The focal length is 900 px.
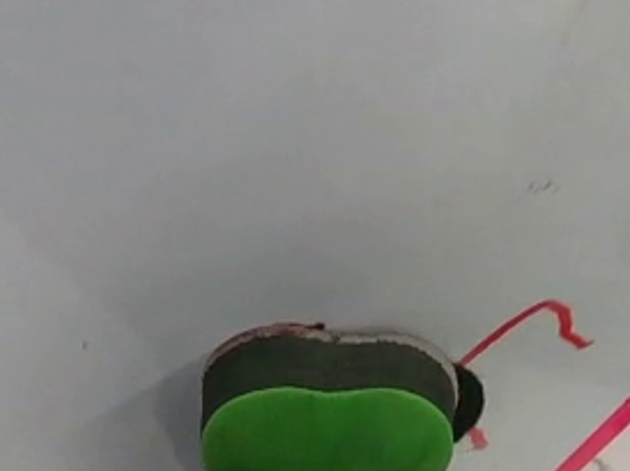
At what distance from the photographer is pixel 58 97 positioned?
0.338 ft

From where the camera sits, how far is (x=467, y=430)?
14.3 cm

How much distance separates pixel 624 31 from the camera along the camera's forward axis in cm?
10.3

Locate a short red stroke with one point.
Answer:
(562, 313)

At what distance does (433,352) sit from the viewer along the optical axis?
0.129 m

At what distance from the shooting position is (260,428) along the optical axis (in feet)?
0.409

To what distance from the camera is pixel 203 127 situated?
0.107 meters

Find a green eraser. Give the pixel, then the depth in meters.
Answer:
(325,435), 0.125 meters

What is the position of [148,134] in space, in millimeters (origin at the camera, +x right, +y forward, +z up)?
(-19, 107, 11)

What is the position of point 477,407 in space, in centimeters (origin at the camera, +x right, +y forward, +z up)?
(2.6, 14.0, -2.7)

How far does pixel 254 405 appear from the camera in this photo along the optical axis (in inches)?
4.87

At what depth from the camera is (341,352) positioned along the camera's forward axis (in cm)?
12.5

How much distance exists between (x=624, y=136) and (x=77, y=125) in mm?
65
